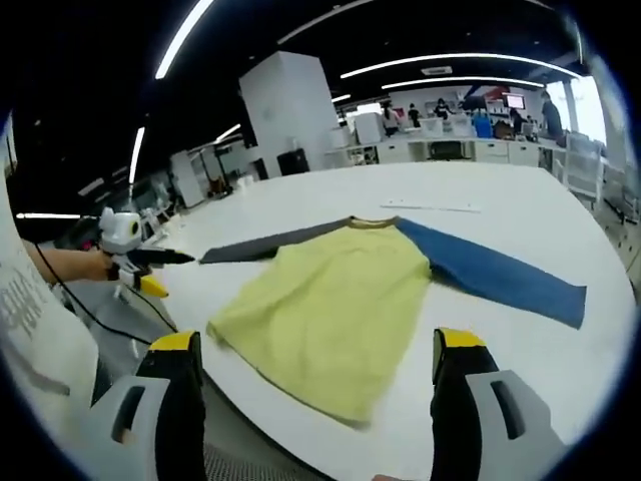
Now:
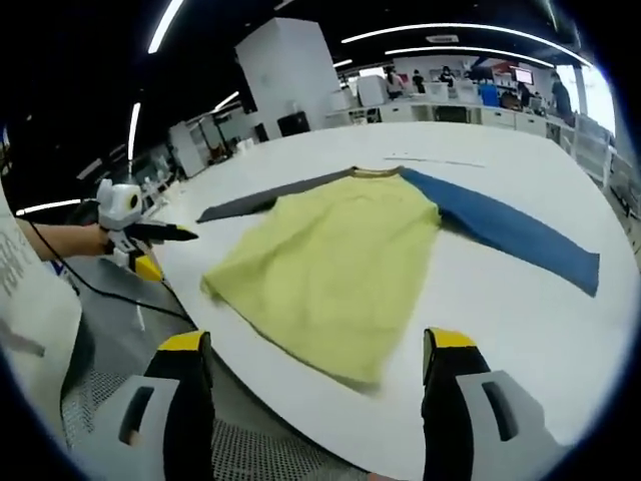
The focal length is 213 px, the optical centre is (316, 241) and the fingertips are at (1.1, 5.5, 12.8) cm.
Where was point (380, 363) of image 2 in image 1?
[372, 405]
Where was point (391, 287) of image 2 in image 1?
[383, 339]
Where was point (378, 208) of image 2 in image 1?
[373, 261]
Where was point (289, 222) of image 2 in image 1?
[290, 275]
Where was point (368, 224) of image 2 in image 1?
[364, 279]
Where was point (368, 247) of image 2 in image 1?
[363, 301]
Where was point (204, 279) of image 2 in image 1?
[211, 325]
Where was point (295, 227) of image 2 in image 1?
[296, 282]
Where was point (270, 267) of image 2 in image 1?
[273, 317]
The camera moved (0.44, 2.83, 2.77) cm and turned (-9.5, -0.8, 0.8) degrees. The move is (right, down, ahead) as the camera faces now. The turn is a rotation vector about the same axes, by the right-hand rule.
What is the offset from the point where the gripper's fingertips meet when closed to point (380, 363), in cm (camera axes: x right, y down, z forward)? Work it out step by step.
Same point in image 1: (372, 405)
Lens distortion: too large to triangulate
Depth by eye: about 15.1 cm
Right of the camera: about 5.4 cm
Down from the camera: about 10.3 cm
From the fingertips = (right, down, depth) - fingertips = (5.4, 10.3, 15.1) - (1.1, 5.5, 12.8) = (4.3, 4.8, 2.3) cm
Would the fingertips close on that exact spot? no
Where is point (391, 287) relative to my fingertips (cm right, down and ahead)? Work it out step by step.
Same point in image 1: (383, 339)
Lens distortion: too large to triangulate
Depth by eye: about 21.4 cm
Right of the camera: about 8.0 cm
Down from the camera: about 4.9 cm
From the fingertips = (right, down, depth) - fingertips = (8.0, 4.9, 21.4) - (1.1, 5.5, 12.8) = (6.9, -0.6, 8.6) cm
Would the fingertips close on that exact spot? no
